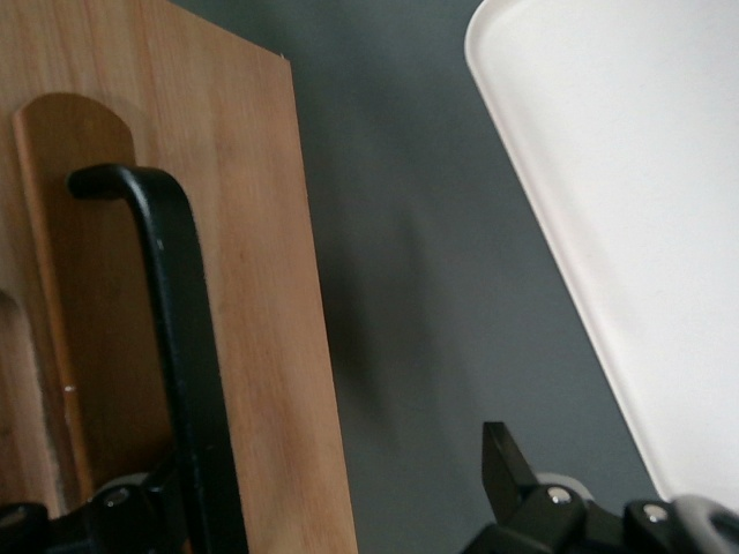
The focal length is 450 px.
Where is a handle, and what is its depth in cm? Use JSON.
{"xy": [173, 346], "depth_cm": 9.9}
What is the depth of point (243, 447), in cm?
16.0
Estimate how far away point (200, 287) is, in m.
0.106
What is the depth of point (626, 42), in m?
0.286
